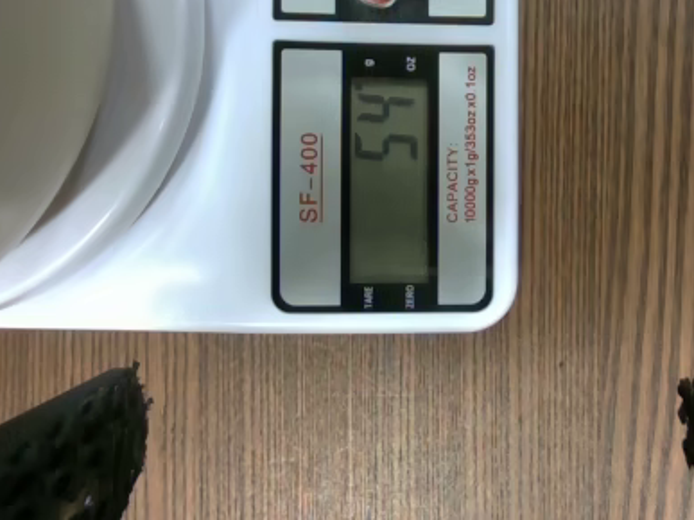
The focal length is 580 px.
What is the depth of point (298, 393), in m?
0.167
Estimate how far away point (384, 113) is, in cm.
14.7
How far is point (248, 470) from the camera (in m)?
0.168
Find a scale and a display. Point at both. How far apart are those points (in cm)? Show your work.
Scale: pixel (287, 199), depth ≈ 14.6 cm
Display: pixel (386, 99), depth ≈ 14.7 cm
Gap in the image plane ≈ 3.5 cm
Depth gap = 14.7 - 14.6 = 0.1 cm
Total distance = √(gap in the image plane² + depth gap²) = √(3.5² + 0.1²) = 3.5 cm
